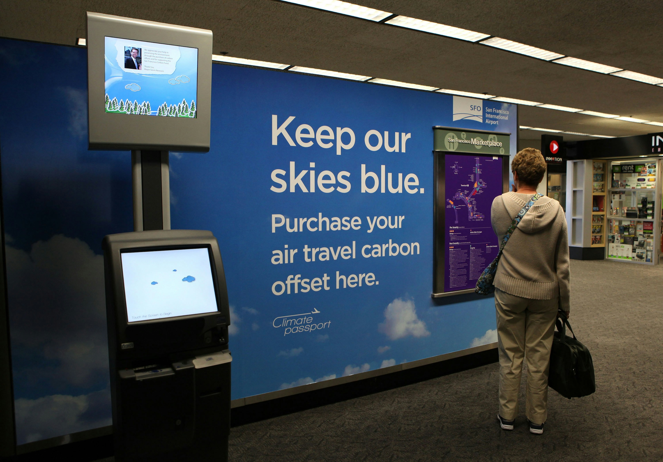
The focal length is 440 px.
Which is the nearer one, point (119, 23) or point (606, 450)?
point (119, 23)

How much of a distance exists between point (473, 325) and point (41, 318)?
10.2 feet

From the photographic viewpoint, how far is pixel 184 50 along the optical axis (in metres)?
1.89

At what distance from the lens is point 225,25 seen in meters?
4.41

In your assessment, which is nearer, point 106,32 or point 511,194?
point 106,32

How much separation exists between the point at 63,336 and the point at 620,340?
4949 millimetres

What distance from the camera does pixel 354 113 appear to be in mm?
3127

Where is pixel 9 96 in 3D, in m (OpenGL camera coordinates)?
(-1.57, 0.66, -2.15)

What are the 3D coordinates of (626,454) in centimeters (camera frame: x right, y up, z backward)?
(164, -124, -244)

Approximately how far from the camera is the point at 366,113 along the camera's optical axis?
317 centimetres

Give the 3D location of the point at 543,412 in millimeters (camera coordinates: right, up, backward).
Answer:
(1256, -1073, -2604)

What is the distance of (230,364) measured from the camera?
1804 millimetres

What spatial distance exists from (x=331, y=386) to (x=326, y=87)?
6.88 ft

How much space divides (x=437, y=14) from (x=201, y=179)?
2881mm

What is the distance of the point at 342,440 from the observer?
2.63 meters

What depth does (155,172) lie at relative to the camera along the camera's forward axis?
6.51 feet

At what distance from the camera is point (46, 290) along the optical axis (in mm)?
2271

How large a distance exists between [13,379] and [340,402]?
197 centimetres

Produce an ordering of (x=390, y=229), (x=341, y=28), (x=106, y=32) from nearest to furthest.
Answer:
(x=106, y=32) < (x=390, y=229) < (x=341, y=28)

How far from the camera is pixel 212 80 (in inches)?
104

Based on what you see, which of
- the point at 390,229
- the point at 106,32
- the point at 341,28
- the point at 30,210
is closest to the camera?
the point at 106,32

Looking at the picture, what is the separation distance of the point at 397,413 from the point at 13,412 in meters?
2.21

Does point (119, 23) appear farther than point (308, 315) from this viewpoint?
No
